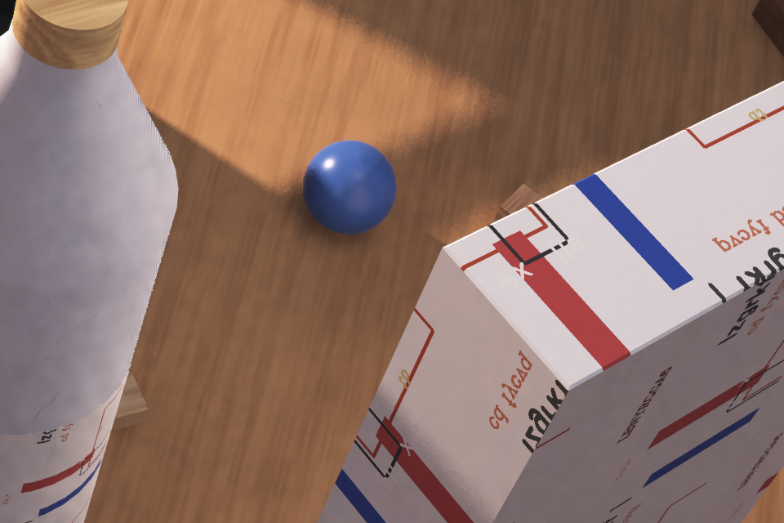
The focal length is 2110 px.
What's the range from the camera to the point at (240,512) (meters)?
Estimated at 0.862m.
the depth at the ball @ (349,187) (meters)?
That's 0.938m.
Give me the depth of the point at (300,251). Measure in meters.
The camera is 0.957m from the point at (300,251).
